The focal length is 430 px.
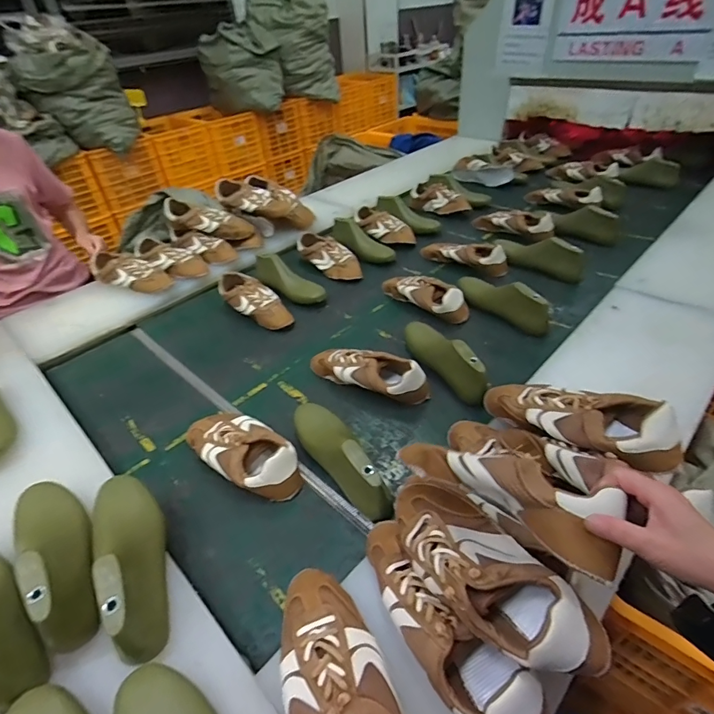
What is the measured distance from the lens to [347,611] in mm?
471

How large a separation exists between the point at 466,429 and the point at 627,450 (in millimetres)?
219

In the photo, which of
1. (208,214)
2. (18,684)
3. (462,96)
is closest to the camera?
(18,684)

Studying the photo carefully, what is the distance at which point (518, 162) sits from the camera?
1.742 m

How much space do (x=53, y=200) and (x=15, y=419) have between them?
2.840 ft

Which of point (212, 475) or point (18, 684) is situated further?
point (212, 475)

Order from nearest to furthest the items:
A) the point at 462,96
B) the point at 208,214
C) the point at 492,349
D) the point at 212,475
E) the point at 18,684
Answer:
the point at 18,684 < the point at 212,475 < the point at 492,349 < the point at 208,214 < the point at 462,96

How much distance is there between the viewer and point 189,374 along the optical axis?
0.911m

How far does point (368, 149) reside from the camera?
6.893 ft

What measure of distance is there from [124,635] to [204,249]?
1001 millimetres

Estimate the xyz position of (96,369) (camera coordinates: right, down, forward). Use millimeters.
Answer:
(-590, 28, 965)

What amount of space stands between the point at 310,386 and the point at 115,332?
1.796ft

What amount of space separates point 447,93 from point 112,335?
93.36 inches

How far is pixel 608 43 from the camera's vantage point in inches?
62.40

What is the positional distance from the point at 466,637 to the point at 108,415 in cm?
74.6

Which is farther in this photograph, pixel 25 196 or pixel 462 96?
pixel 462 96

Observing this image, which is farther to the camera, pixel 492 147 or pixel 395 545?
pixel 492 147

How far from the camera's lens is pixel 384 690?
0.405 meters

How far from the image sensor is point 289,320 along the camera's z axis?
3.356ft

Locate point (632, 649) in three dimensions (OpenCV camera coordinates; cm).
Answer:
(40.3, 42.7, 62.4)

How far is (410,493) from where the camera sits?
20.92 inches

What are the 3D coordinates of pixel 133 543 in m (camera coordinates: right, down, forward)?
(-0.282, 0.235, 0.537)

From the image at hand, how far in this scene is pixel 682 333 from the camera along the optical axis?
840 mm
